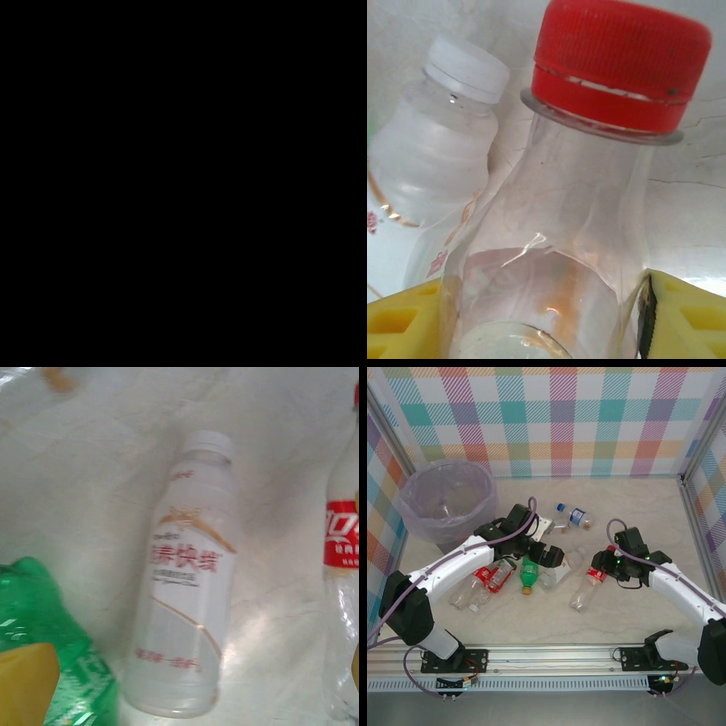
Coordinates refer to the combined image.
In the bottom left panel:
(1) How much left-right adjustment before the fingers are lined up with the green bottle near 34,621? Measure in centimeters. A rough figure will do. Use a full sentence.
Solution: For the fingers to line up with the green bottle near 34,621, the hand should shift 10cm to the left.
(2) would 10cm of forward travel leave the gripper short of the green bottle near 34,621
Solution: Nope.
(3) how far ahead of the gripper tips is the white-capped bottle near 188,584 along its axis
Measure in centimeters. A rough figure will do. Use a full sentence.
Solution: The forward offset of the white-capped bottle near 188,584 from the gripper's fingertips along the gripper's axis is 9cm.
